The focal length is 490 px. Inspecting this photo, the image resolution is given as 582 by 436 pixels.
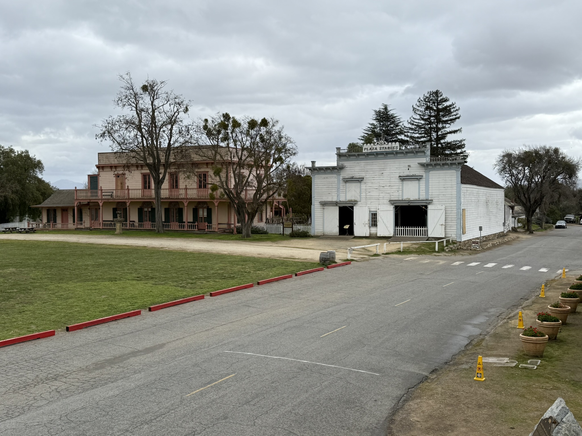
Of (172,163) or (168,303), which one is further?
(172,163)

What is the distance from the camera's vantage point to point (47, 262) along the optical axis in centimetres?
2389

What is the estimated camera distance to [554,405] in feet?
17.7

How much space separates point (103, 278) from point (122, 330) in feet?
26.1

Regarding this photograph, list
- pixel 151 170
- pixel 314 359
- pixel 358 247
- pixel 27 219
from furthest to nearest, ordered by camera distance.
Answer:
1. pixel 27 219
2. pixel 151 170
3. pixel 358 247
4. pixel 314 359

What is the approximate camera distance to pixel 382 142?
136 ft

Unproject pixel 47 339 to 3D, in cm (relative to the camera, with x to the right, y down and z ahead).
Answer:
(-588, 293, 1183)

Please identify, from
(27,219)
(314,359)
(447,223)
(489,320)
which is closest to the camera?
(314,359)

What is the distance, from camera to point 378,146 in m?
40.7

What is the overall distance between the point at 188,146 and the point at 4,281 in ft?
99.7

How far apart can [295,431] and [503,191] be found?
5264 centimetres

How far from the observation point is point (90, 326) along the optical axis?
42.8ft

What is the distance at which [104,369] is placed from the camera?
9547 mm

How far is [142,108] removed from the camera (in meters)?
45.6

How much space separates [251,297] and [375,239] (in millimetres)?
23650

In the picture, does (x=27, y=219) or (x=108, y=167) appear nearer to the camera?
(x=108, y=167)

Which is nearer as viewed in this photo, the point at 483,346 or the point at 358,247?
the point at 483,346

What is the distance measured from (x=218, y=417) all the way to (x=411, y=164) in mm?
34547

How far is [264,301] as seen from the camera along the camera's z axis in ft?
53.8

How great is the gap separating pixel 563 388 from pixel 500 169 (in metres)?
57.6

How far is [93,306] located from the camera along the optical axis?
49.2ft

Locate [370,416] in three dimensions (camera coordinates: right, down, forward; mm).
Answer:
(1213, 3020, 7457)

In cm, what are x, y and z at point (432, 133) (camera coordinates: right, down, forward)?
(2195, -1306, 7594)
